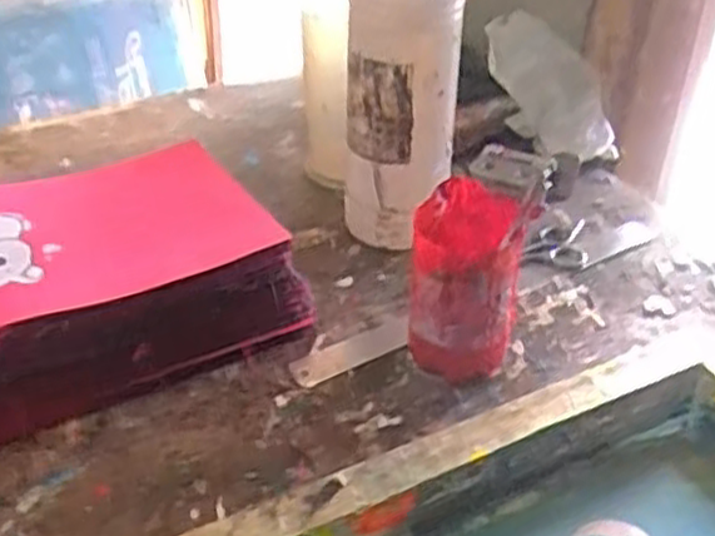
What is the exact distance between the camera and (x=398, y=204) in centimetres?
69.0

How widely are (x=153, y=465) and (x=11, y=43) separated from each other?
0.950 metres

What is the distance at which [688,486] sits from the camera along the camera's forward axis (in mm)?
530

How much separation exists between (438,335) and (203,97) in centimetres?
45.9

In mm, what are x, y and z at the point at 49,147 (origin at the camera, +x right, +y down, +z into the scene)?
(-282, -111, 831)

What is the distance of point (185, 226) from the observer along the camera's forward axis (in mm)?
596

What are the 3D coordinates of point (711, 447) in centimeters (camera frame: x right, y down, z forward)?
(21.1, 10.7, 55.0)

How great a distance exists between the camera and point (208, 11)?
1.547 m

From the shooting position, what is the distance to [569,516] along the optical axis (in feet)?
1.680

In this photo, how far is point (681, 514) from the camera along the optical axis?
1.687ft

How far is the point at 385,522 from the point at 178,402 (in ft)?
0.552

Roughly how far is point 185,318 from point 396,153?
197 mm

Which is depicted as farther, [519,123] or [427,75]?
[519,123]

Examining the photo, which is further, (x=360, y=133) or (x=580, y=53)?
(x=580, y=53)

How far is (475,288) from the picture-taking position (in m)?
0.539

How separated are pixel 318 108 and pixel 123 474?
333 millimetres

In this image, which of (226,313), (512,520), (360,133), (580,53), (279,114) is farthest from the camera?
(279,114)

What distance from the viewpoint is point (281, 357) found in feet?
2.019

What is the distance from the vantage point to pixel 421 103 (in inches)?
24.66

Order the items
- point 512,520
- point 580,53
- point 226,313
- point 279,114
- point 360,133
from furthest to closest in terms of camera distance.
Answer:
point 279,114 > point 580,53 > point 360,133 > point 226,313 > point 512,520

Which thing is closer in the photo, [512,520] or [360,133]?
[512,520]

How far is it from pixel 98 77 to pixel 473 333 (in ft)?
3.419

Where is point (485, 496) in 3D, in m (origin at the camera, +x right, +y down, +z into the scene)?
(0.071, 0.128, 0.514)
